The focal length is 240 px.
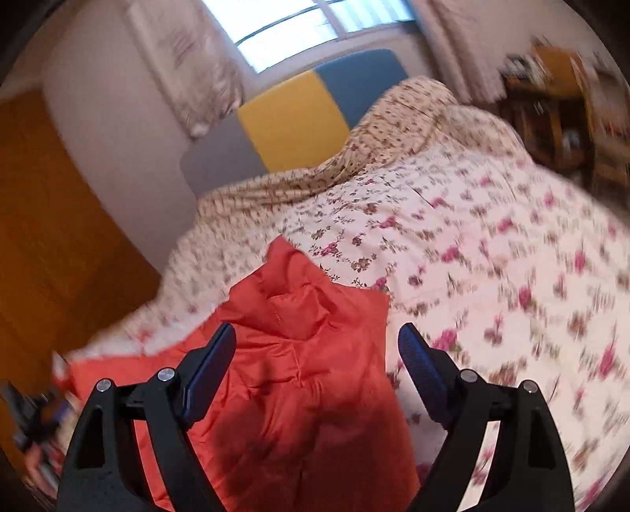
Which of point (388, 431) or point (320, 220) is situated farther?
point (320, 220)

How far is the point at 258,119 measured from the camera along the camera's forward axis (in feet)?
2.919

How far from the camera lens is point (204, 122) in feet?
3.336

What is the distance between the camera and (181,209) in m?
1.431

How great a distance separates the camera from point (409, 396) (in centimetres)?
17.3

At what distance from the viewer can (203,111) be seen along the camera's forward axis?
0.950 meters

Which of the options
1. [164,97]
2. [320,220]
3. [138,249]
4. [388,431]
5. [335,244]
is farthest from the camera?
[138,249]

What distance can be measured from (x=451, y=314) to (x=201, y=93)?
4.262ft

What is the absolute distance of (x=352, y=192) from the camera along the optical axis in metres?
0.640

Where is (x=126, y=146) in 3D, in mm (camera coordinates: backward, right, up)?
(-1091, -1244, 768)

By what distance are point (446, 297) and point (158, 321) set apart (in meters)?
0.601

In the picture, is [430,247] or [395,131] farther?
[395,131]

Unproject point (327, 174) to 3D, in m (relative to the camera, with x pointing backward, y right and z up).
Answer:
(-0.885, 0.046, 0.339)

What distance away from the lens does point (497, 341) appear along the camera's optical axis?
0.164 metres

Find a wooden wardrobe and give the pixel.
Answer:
(47, 255)

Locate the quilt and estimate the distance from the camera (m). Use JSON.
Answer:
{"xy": [492, 255], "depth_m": 0.227}

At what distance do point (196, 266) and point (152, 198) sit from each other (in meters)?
1.054

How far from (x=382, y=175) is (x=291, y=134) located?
1.627 feet

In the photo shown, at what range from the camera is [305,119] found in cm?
87.9
